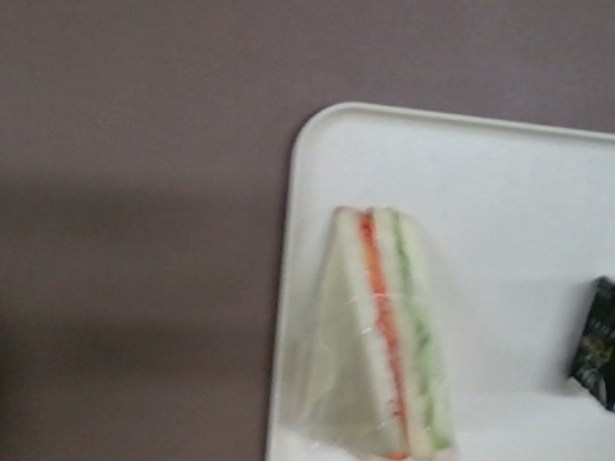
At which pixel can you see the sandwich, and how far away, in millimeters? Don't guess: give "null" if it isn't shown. <381, 353>, 331mm
